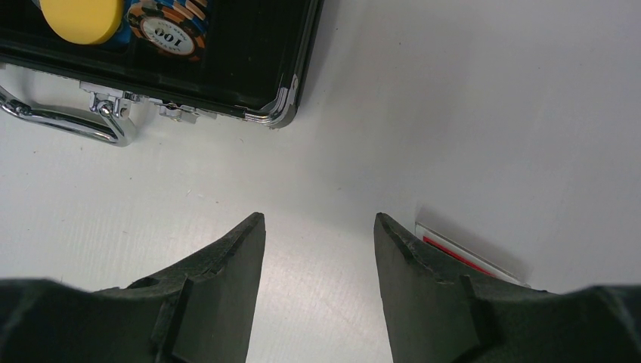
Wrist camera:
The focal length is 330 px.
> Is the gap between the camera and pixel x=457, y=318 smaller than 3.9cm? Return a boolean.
False
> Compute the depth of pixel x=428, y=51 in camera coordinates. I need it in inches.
Approximately 7.2in
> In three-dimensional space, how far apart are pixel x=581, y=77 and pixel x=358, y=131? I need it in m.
Approximately 0.121m
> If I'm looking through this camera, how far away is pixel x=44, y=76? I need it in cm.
Approximately 22.1cm
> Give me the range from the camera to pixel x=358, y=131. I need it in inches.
Approximately 7.5in
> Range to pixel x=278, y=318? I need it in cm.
Approximately 20.7cm
